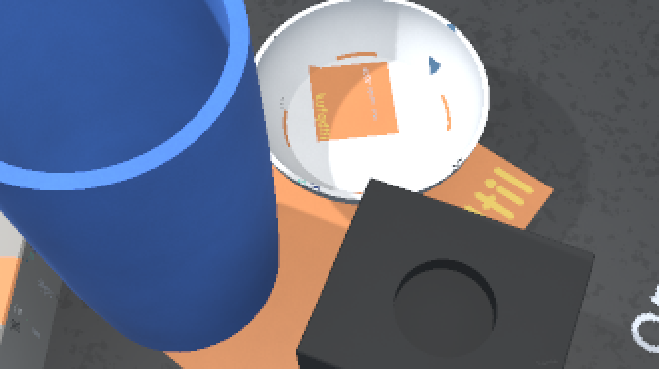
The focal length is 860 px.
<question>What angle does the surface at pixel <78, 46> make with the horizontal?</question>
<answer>89°</answer>
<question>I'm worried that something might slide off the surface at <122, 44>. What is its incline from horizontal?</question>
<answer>89°</answer>
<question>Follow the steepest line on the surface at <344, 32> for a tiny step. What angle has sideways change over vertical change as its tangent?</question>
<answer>34°</answer>
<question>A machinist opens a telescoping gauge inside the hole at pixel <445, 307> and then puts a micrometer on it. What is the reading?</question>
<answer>31 mm</answer>
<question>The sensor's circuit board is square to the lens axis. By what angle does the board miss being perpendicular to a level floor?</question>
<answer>63°</answer>
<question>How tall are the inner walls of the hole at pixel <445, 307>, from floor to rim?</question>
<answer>8 mm</answer>
